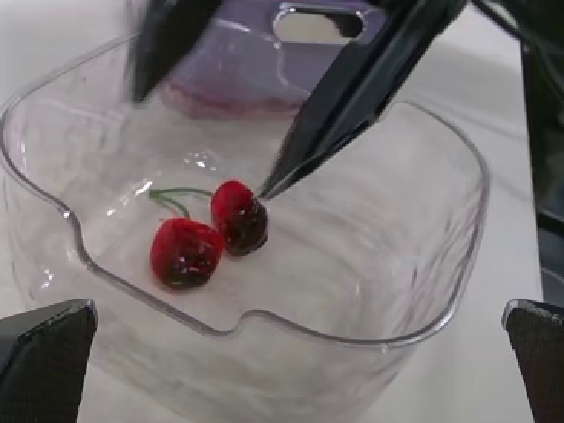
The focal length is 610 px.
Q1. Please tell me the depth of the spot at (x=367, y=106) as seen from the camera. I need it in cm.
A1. 18.9 cm

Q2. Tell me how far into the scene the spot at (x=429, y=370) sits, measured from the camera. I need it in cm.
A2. 25.8 cm

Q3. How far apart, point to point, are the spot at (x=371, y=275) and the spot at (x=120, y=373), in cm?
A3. 13.3 cm

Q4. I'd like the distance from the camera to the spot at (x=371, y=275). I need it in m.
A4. 0.295 m

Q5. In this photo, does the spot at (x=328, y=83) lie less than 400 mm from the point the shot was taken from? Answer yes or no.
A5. yes

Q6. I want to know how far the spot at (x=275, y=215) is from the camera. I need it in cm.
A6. 30.9 cm

